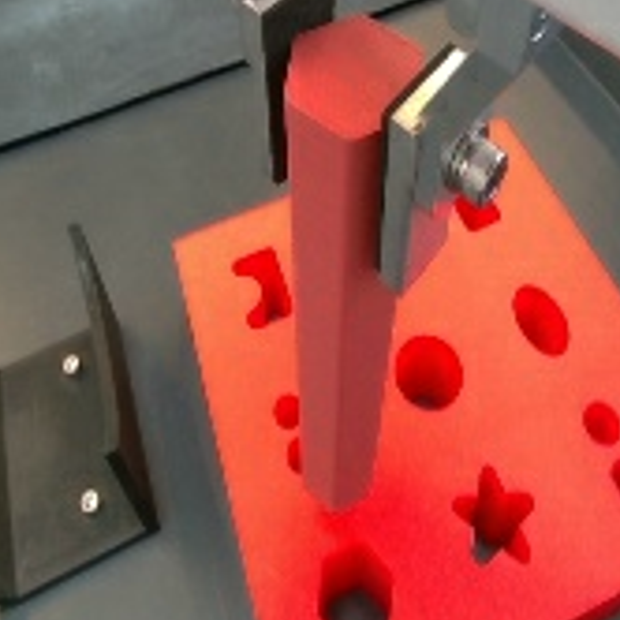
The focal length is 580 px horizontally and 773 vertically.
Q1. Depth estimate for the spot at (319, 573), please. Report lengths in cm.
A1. 25.9 centimeters

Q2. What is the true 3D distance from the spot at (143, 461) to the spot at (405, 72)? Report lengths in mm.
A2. 259 millimeters

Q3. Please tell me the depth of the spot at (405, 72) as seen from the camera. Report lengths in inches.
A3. 5.0 inches

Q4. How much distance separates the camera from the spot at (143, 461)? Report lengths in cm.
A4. 33.3 centimeters

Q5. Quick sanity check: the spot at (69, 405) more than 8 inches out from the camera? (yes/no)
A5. yes

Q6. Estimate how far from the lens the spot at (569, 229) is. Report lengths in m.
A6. 0.344 meters

